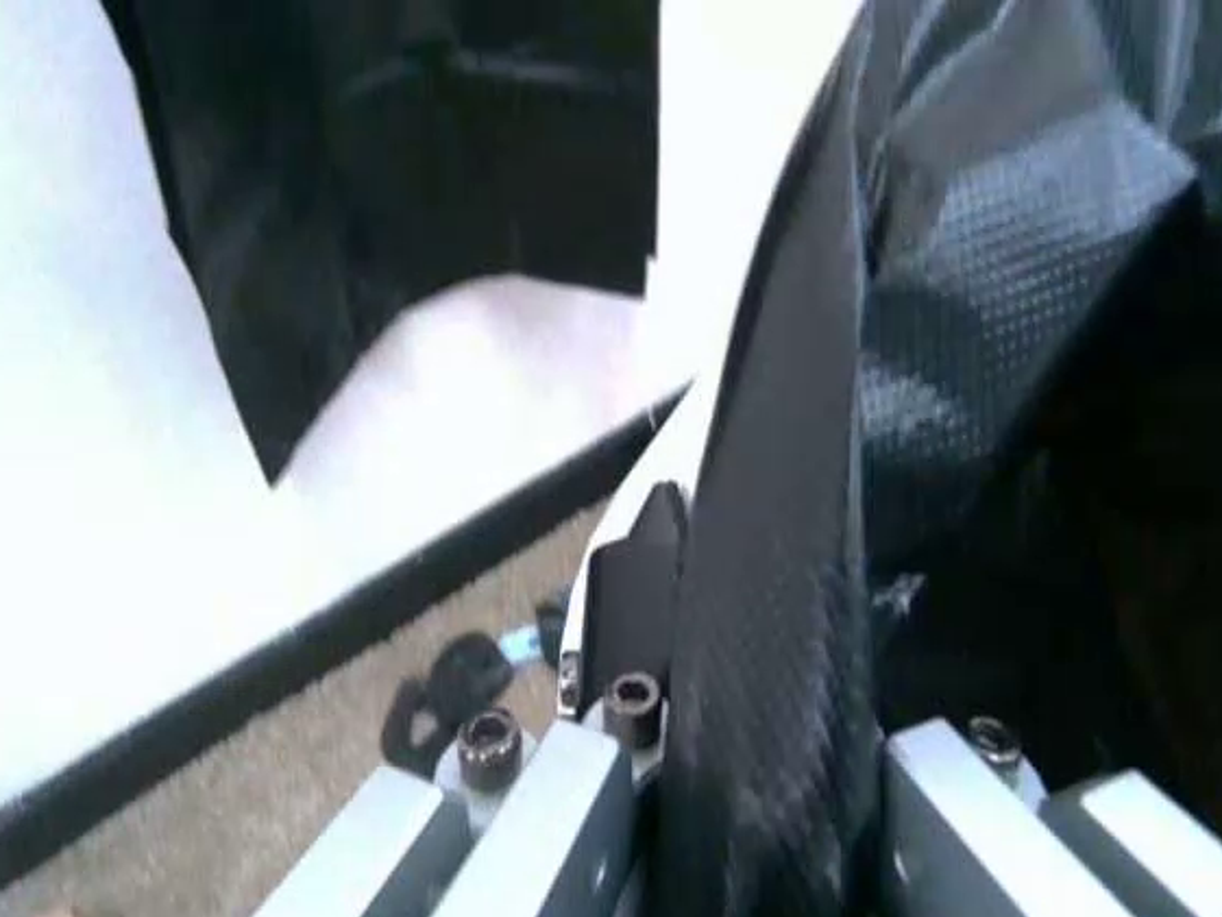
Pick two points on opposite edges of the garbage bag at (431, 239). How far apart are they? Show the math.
True span: about 27.0 cm
Endpoints: (175, 239), (652, 239)
Span in the image = 652 - 175 = 477 px
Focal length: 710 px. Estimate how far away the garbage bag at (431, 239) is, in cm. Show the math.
Depth = focal length * true span / span in the image = 710 * 27.0 / 477 = 40.2 cm
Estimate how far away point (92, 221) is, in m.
0.34
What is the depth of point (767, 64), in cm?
53.0
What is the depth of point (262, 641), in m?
0.53
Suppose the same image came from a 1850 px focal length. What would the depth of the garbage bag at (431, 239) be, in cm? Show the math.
Depth = focal length * true span / span in the image = 1850 * 27.0 / 477 = 104.7 cm
